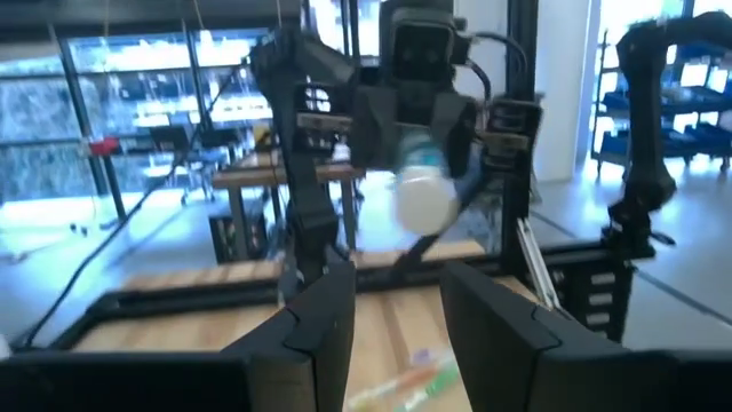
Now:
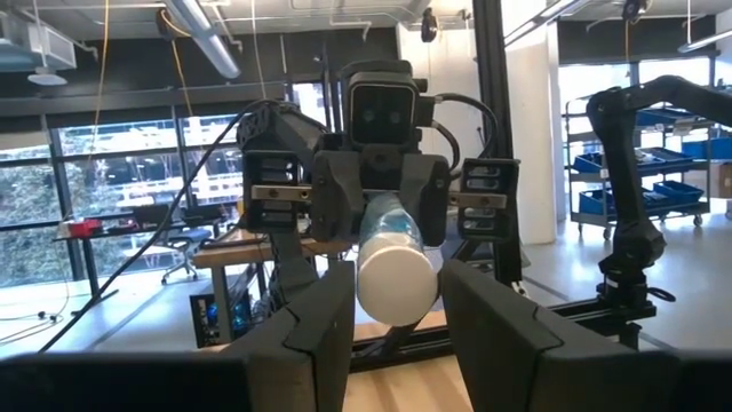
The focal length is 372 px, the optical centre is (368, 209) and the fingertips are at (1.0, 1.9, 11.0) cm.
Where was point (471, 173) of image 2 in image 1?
[498, 113]
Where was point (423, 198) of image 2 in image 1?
[451, 135]
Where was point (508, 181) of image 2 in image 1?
[531, 124]
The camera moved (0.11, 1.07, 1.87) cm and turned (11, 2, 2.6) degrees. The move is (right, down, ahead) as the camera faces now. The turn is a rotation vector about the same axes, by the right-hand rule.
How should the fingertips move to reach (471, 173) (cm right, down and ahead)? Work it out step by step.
Match in image 1: (498, 113)
Lens distortion: small
Without the rotation = (498, 113) rotated by (-11, -2, -2.6) degrees = (477, 182)
Shift in y = 182 - 173 = 9 px, too small to triangulate
Estimated depth: about 25.7 cm
Right of the camera = (x - centre x) * depth / focal length = (471 - 368) * 25.7 / 372 = 7.1 cm
Down from the camera = (y - centre y) * depth / focal length = (173 - 209) * 25.7 / 372 = -2.5 cm
Offset = (right, down, depth) - fingertips = (7.1, -2.5, 25.7) - (1.0, 1.9, 11.0) = (6.1, -4.4, 14.7) cm
Is that point where the fingertips would close? no
